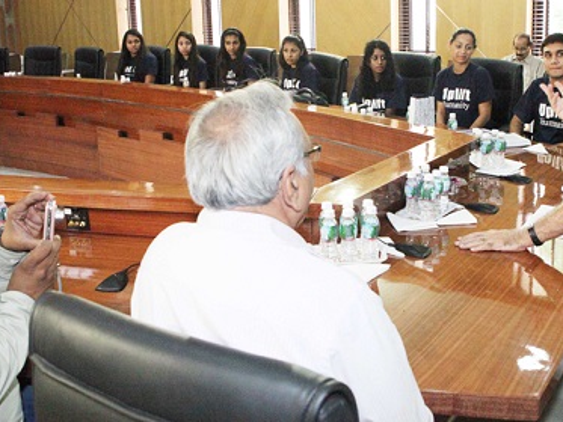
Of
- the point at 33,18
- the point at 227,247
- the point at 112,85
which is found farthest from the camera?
the point at 33,18

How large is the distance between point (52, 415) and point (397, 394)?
17.7 inches

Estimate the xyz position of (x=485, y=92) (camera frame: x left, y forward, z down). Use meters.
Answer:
(-1.22, 4.81, -0.71)

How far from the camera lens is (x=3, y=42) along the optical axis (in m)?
11.1

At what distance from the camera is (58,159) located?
6306 mm

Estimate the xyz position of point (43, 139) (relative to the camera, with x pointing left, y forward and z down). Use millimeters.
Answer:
(1841, 6358, -554)

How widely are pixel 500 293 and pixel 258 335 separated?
98cm

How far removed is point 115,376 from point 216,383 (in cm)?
14

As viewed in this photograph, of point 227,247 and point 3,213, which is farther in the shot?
point 3,213

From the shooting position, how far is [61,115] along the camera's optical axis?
6285 mm

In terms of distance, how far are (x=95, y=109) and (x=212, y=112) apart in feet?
16.3

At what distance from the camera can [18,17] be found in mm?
11076

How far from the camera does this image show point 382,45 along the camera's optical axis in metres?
5.13

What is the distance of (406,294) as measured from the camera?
1.88 m

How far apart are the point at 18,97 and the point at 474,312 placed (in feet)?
17.8

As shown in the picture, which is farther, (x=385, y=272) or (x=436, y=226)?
(x=436, y=226)

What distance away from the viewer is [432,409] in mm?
1431

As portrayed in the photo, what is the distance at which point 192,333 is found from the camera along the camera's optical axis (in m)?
1.14

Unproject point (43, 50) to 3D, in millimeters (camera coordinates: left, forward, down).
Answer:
(2308, 7974, -1558)

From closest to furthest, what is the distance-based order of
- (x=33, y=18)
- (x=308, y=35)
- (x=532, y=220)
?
(x=532, y=220) → (x=308, y=35) → (x=33, y=18)

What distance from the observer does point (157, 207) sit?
240cm

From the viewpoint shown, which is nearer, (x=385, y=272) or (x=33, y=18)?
(x=385, y=272)

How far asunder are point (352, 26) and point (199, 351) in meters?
7.33
